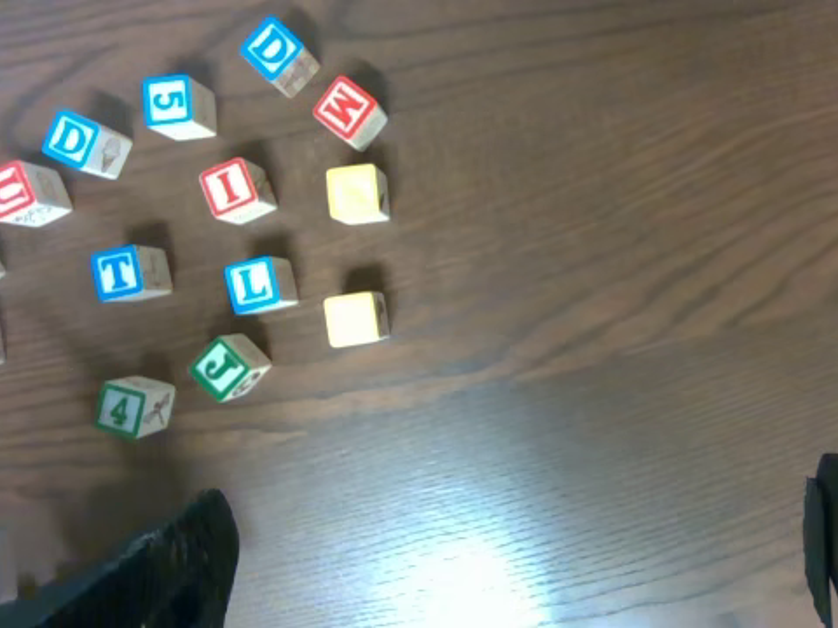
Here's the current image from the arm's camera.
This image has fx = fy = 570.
Fingertip proximity: the red-lettered cube at (27,199) or the green-framed cube at (233,365)?
Answer: Between the red-lettered cube at (27,199) and the green-framed cube at (233,365), my fingertips are closest to the green-framed cube.
